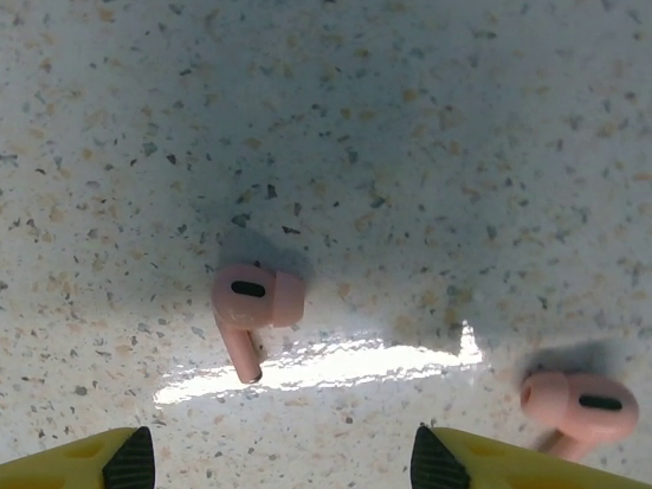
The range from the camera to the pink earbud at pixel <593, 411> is 10.1 cm.
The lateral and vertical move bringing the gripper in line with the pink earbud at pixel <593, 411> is 6.9 cm right and 0.1 cm up.
